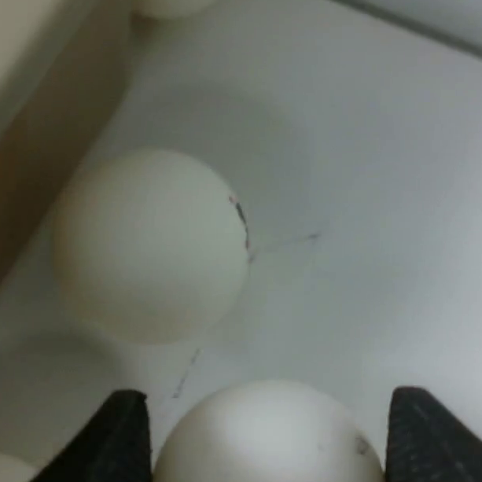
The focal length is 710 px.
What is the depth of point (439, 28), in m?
0.20
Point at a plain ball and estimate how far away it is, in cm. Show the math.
Position in the image: (269, 460)
Endpoints: (160, 455), (377, 455)
Apparent size = 377 − 160 = 217 px
Physical size ≈ 3.3 cm
Distance = focal length × physical size ÷ apparent size = 710 × 3.3 ÷ 217 = 10.8 cm
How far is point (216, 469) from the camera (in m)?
0.10
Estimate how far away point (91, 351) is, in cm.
17.8
